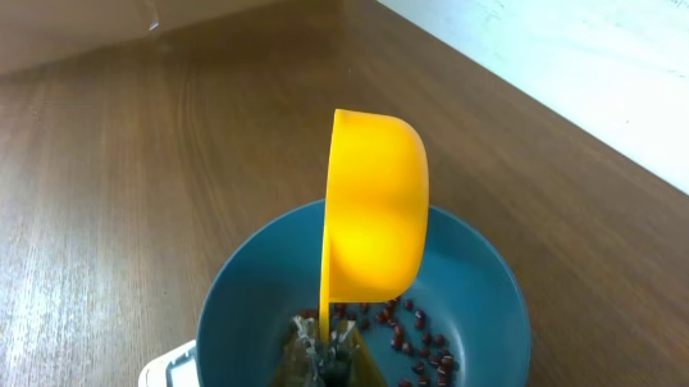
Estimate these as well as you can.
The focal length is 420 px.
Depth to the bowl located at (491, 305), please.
About 9.2 inches.
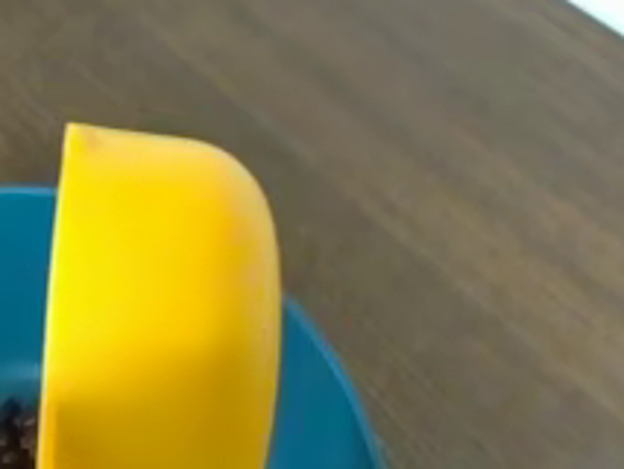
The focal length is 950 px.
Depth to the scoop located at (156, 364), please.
About 4.0 inches.
